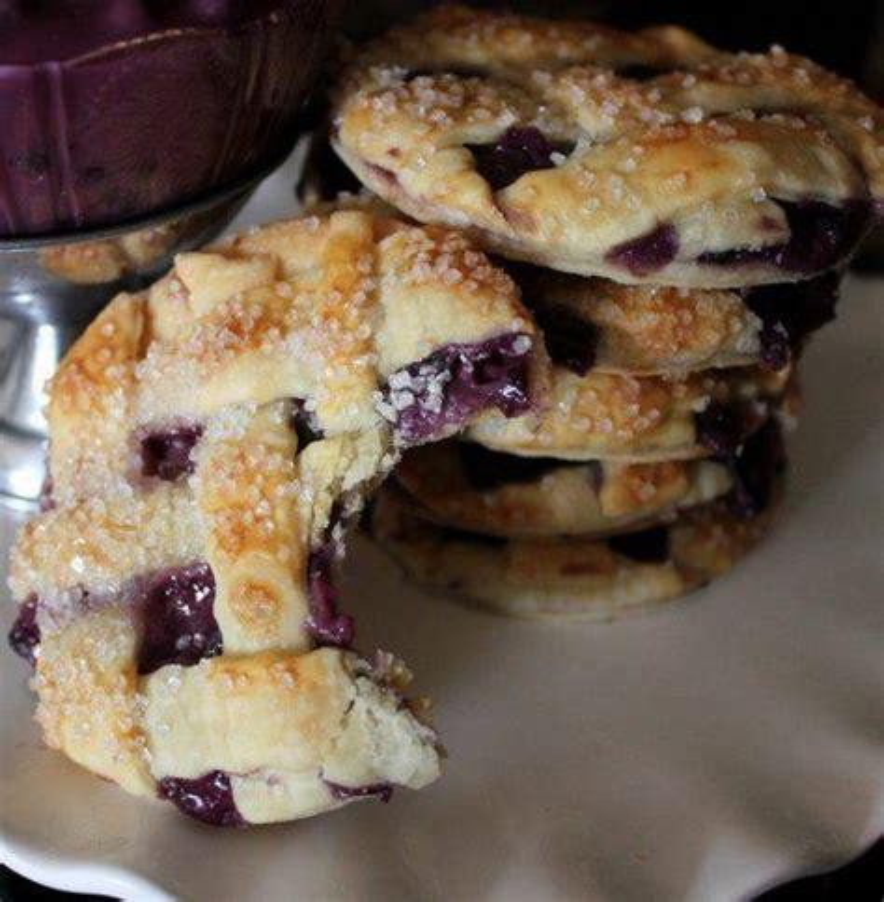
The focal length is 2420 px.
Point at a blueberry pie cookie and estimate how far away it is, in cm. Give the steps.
Location: (252, 509)
Opposite edges: (140, 789), (364, 213)
Size in pixels = sqrt((364 - 140)^2 + (789 - 213)^2) = 618 px
Actual size: about 7.2 cm
Depth = focal length * actual size / size in pixels = 2420 * 7.2 / 618 = 28.2 cm
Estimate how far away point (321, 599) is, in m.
0.277
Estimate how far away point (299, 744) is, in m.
0.268
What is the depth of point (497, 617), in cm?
32.2
